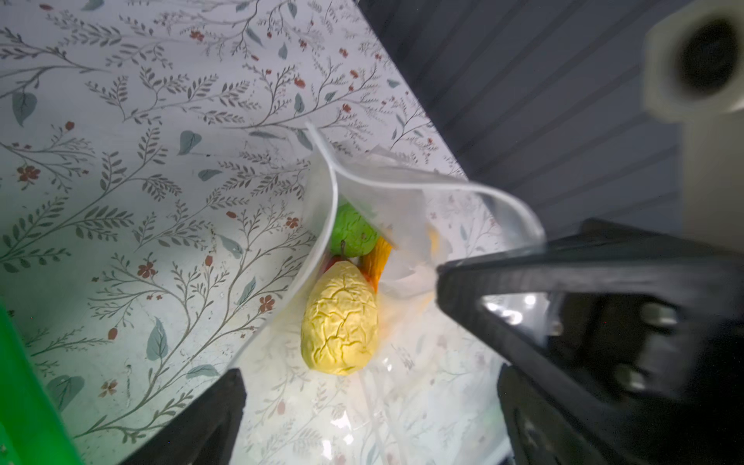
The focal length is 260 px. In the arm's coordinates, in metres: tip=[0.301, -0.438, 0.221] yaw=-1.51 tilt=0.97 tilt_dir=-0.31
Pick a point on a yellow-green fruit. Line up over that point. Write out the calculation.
Yellow-green fruit: pixel (339, 320)
Spot straight below the gripper: (272, 364)
Offset right in the picture ≈ 0.027 m
Offset up in the picture ≈ 0.030 m
Picture right, in the arm's axes = (cos(yaw), sin(yaw)) = (cos(-1.51), sin(-1.51)) = (0.061, -0.998)
Picture up, in the arm's axes = (-sin(yaw), cos(yaw)) = (0.998, 0.061)
Move = offset right · picture right + offset up · picture up = 0.027 · (0.061, -0.998) + 0.030 · (0.998, 0.061) = (0.032, -0.025) m
Target = tip + move = (0.301, -0.438) + (0.032, -0.025) = (0.333, -0.463) m
Distance to move = √(0.032² + (-0.025)²) = 0.041 m
Already lined up (within 0.02 m)? 0.041 ≥ 0.02, so no
